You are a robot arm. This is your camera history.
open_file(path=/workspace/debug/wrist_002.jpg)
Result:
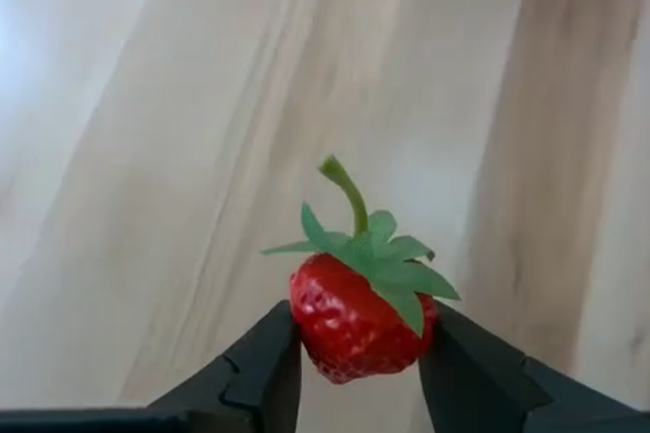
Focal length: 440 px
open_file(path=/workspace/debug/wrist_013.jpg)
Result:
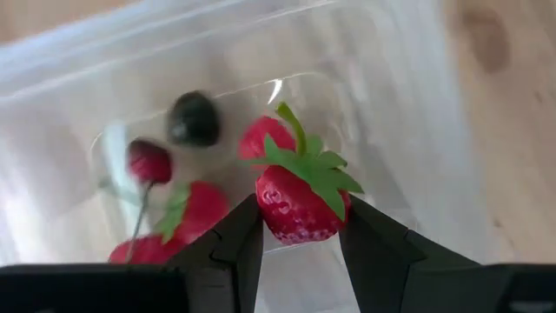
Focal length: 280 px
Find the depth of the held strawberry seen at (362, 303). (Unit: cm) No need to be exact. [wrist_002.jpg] 9 centimetres
